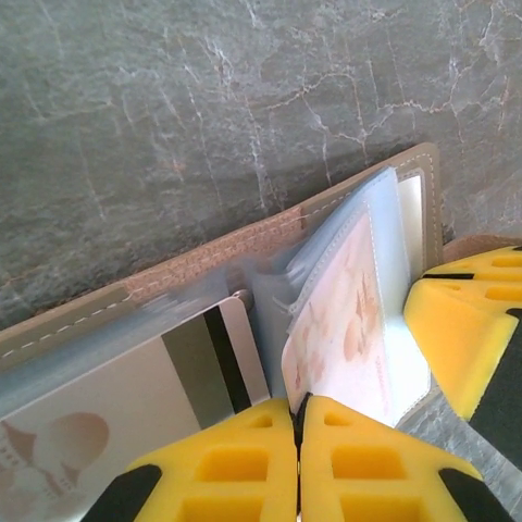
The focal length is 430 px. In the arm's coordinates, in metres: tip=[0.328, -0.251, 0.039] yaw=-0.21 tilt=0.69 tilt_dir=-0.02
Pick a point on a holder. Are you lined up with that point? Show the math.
Holder: at (81, 310)
Where the gripper would land if lowered straight down: (261, 390)
Offset right in the picture ≈ -0.034 m
Offset up in the picture ≈ 0.029 m
Picture right, in the arm's axes = (cos(yaw), sin(yaw)) = (cos(-0.21), sin(-0.21)) = (0.978, -0.208)
Picture up, in the arm's axes = (-sin(yaw), cos(yaw)) = (0.208, 0.978)
Move = offset right * picture right + offset up * picture up = -0.034 * (0.978, -0.208) + 0.029 * (0.208, 0.978) = (-0.027, 0.035) m
New position = tip + move = (0.328, -0.251) + (-0.027, 0.035) = (0.301, -0.216) m
Length of the move = sqrt((-0.027)^2 + 0.035^2) = 0.044 m
Lined up (within 0.02 m)? 0.044 >= 0.02, so no
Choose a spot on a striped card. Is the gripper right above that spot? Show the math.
Striped card: at (113, 397)
Where the gripper would land if lowered straight down: (261, 390)
Offset right in the picture ≈ -0.034 m
Offset up in the picture ≈ 0.014 m
Picture right, in the arm's axes = (cos(yaw), sin(yaw)) = (cos(-0.21), sin(-0.21)) = (0.978, -0.208)
Picture up, in the arm's axes = (-sin(yaw), cos(yaw)) = (0.208, 0.978)
Move = offset right * picture right + offset up * picture up = -0.034 * (0.978, -0.208) + 0.014 * (0.208, 0.978) = (-0.030, 0.021) m
New position = tip + move = (0.328, -0.251) + (-0.030, 0.021) = (0.298, -0.230) m
Length of the move = sqrt((-0.030)^2 + 0.021^2) = 0.037 m
Lined up (within 0.02 m)? 0.037 >= 0.02, so no
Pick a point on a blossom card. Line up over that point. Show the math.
Blossom card: at (342, 315)
Where the gripper would land if lowered straight down: (261, 390)
Offset right in the picture ≈ 0.025 m
Offset up in the picture ≈ 0.012 m
Picture right, in the arm's axes = (cos(yaw), sin(yaw)) = (cos(-0.21), sin(-0.21)) = (0.978, -0.208)
Picture up, in the arm's axes = (-sin(yaw), cos(yaw)) = (0.208, 0.978)
Move = offset right * picture right + offset up * picture up = 0.025 * (0.978, -0.208) + 0.012 * (0.208, 0.978) = (0.027, 0.007) m
New position = tip + move = (0.328, -0.251) + (0.027, 0.007) = (0.355, -0.244) m
Length of the move = sqrt(0.027^2 + 0.007^2) = 0.028 m
Lined up before moving (within 0.02 m)? 0.028 >= 0.02, so no
